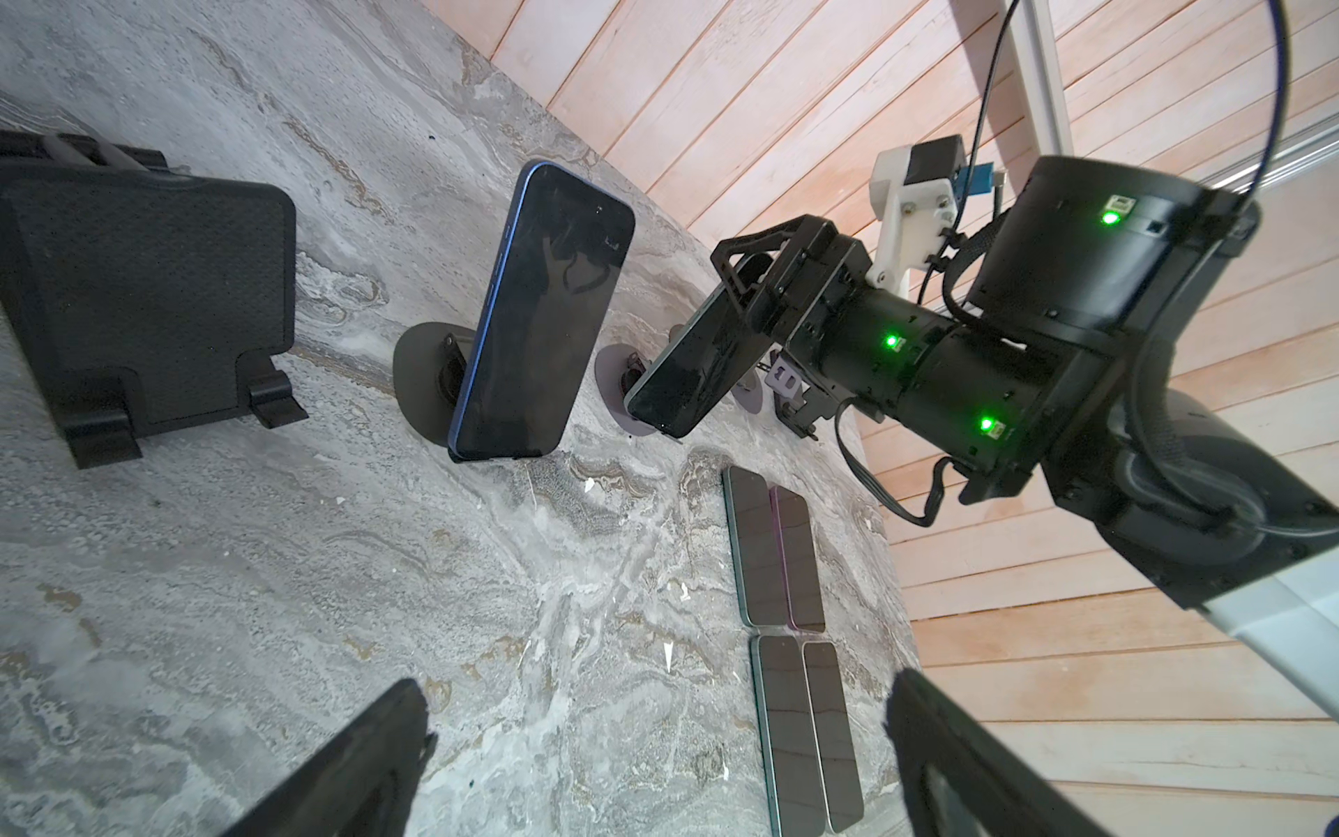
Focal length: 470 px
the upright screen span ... 14.1 centimetres
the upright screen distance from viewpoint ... 23.7 centimetres
